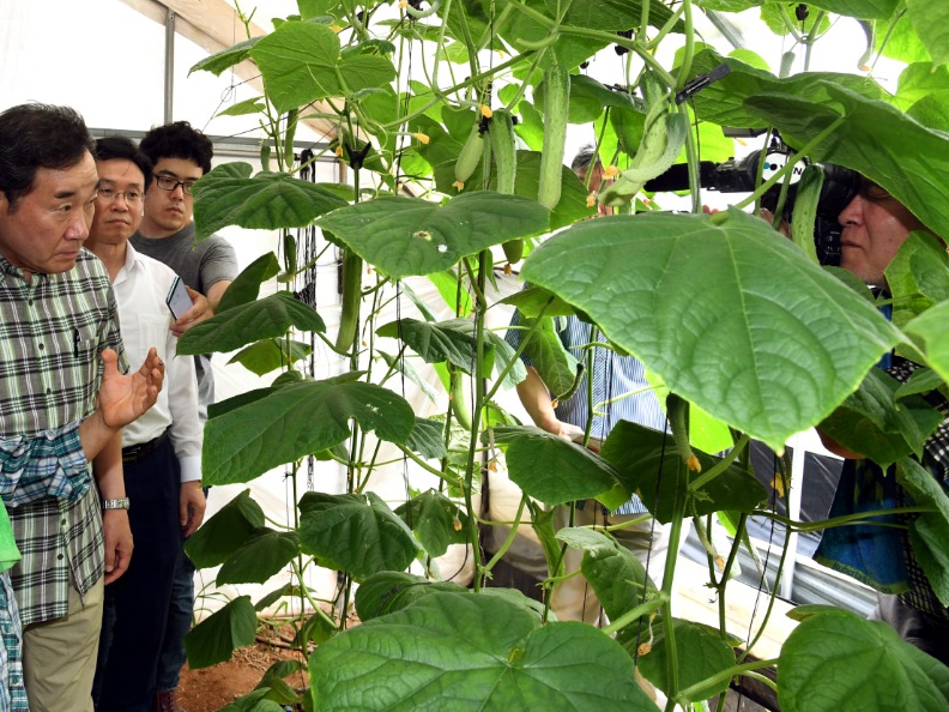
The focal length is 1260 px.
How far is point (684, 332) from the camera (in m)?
1.291
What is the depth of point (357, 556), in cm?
205.7
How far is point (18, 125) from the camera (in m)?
2.649
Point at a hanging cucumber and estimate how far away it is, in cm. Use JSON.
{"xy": [554, 133], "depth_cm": 175.5}
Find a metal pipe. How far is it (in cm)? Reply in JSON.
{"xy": [168, 66], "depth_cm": 445.0}
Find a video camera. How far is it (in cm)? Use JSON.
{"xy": [767, 169], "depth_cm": 186.3}
